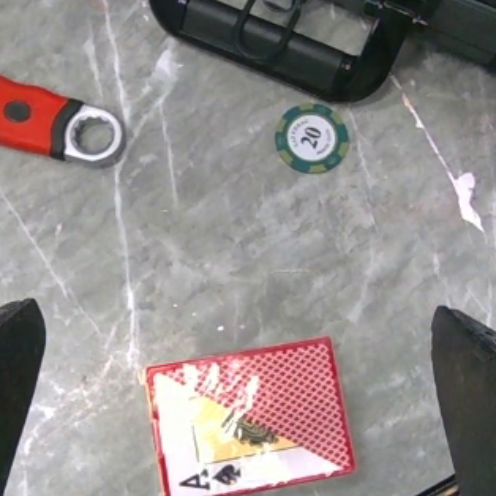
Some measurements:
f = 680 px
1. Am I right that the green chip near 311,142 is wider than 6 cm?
no
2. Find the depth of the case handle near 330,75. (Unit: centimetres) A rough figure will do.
about 36 cm
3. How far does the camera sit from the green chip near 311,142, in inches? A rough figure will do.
about 15 in
